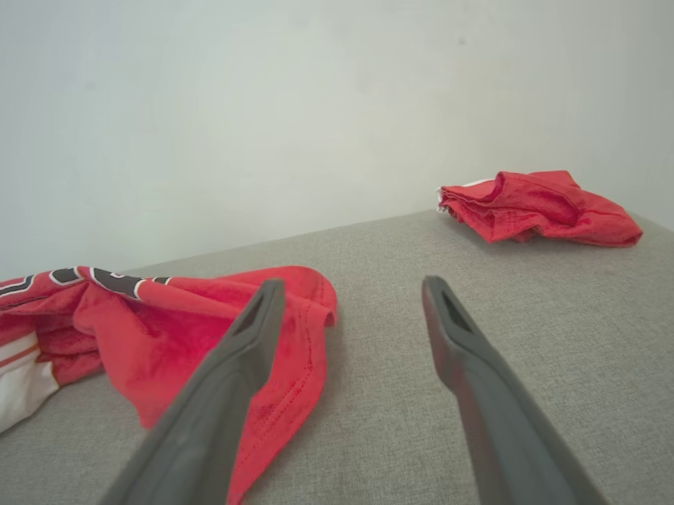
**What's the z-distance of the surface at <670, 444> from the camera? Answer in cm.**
approximately 14.5 centimetres

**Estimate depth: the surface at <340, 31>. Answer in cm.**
approximately 52.6 centimetres

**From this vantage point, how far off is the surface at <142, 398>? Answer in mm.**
approximately 208 millimetres

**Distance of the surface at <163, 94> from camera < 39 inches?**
yep

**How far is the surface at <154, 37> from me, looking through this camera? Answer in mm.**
approximately 534 millimetres

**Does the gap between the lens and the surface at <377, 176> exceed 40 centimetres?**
yep

